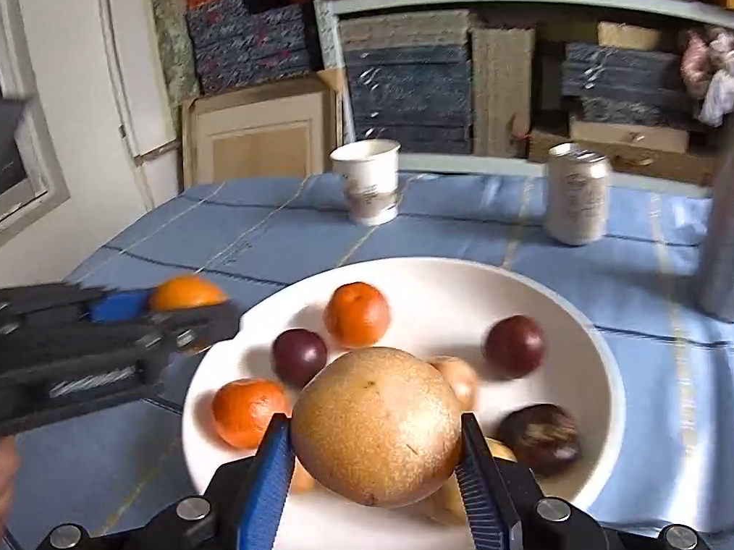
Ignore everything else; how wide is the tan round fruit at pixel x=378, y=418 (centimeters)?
I'd put it at 4.3 cm.
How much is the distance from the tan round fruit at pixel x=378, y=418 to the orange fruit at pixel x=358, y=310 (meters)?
Just about 0.189 m.
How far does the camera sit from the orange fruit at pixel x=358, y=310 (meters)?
The depth is 0.291 m.
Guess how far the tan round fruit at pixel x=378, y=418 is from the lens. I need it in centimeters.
10.4 cm.
